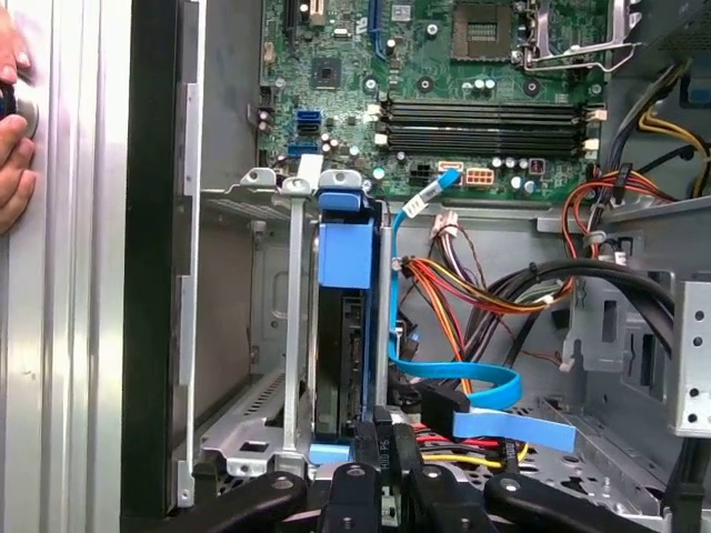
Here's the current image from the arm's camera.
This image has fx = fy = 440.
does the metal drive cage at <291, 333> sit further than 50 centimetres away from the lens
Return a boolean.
false
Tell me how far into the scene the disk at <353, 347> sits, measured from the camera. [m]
about 0.187 metres
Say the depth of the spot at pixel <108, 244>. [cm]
about 35.3 centimetres
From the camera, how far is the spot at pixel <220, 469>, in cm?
about 18.1 centimetres
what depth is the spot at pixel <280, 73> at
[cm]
about 32.1 centimetres
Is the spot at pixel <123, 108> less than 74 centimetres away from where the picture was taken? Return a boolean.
true
